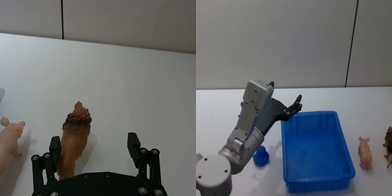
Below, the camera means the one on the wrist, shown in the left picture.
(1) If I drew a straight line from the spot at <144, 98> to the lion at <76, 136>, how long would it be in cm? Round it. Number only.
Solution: 19
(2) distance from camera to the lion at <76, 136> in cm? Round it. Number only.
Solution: 16
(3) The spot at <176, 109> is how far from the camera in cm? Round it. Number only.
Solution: 31
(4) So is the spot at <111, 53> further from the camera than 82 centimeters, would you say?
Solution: No.
